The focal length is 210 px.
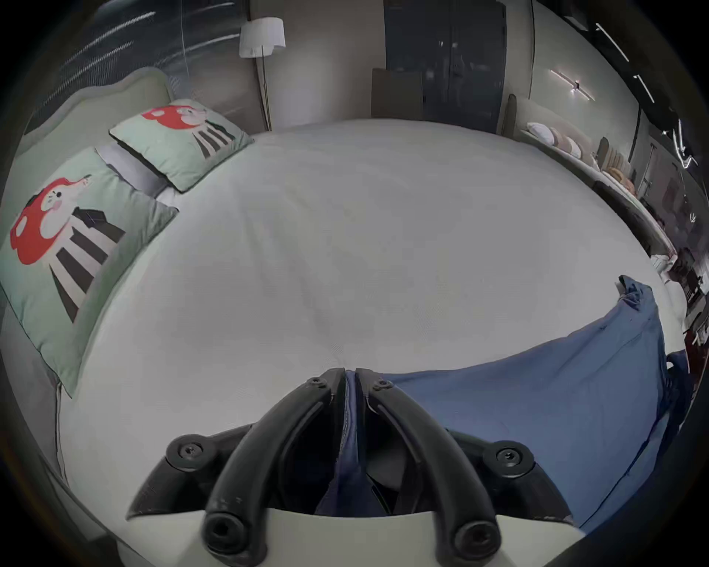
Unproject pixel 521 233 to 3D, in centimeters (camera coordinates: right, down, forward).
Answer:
(22.8, -6.8, 22.3)

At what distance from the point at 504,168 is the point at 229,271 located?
0.614 metres

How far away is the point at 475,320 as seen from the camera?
0.153 meters

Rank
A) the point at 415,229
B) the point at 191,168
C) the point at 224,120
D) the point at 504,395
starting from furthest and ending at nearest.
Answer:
the point at 224,120, the point at 191,168, the point at 415,229, the point at 504,395

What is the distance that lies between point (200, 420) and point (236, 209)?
295 mm

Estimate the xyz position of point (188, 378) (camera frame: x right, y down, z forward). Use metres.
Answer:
(-0.143, 0.082, 0.130)

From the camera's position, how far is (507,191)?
0.301 metres

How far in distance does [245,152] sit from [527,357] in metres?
0.820

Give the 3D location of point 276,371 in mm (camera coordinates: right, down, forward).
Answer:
(-57, 65, 138)

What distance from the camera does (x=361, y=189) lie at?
11.59 inches

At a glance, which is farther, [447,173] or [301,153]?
[301,153]

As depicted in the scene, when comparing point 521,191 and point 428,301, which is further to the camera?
point 521,191

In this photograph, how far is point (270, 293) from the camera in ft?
0.597

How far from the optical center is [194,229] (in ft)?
0.891

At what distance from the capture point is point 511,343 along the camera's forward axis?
0.447 ft

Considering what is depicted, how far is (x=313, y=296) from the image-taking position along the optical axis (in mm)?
178

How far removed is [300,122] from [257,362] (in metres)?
2.513

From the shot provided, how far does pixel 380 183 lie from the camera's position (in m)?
0.304

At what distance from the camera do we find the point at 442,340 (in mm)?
145

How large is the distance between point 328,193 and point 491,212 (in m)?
0.243

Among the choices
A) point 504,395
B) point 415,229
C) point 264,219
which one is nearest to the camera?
point 504,395

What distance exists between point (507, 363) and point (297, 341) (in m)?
0.162

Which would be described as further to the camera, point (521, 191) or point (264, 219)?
point (521, 191)
